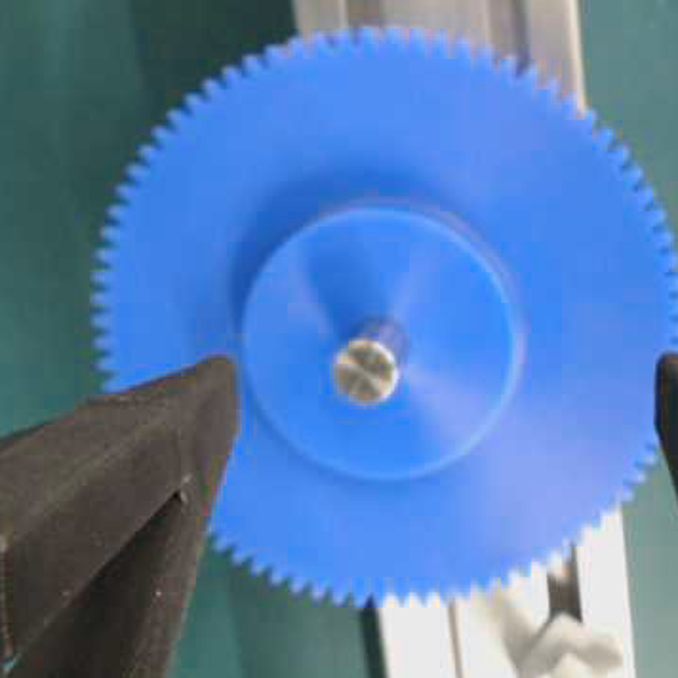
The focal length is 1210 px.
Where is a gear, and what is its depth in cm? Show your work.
Location: (431, 261)
Endpoints: (228, 69), (563, 551)
Apparent size = √((563 - 228)² + (551 - 69)²) = 587 px
Physical size ≈ 12.1 cm
Depth = focal length · physical size / apparent size = 1210 · 12.1 / 587 = 24.9 cm
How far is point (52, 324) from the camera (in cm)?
30.8
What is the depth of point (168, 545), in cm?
14.0
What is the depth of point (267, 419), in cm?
25.0
